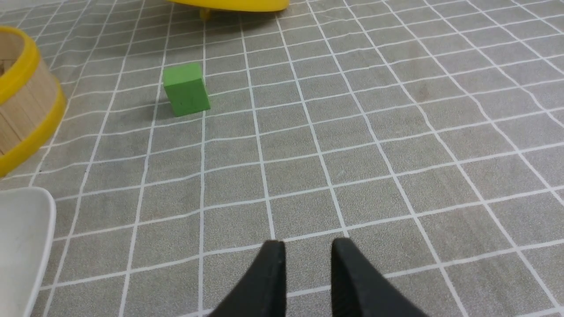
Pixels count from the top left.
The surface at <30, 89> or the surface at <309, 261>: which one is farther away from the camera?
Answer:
the surface at <30, 89>
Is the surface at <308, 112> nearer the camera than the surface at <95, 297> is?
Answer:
no
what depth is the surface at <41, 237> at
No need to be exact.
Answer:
270 mm
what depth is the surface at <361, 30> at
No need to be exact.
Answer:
497 mm
